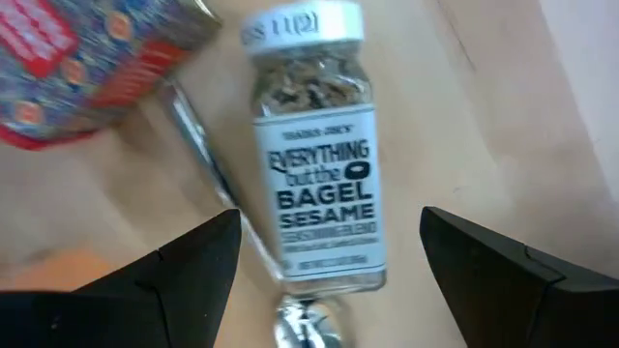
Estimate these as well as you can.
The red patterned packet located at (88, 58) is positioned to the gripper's left.
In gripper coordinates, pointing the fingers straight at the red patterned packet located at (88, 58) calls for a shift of 8.1 cm to the left and 5.5 cm up.
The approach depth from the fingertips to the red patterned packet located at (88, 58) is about 1.1 cm.
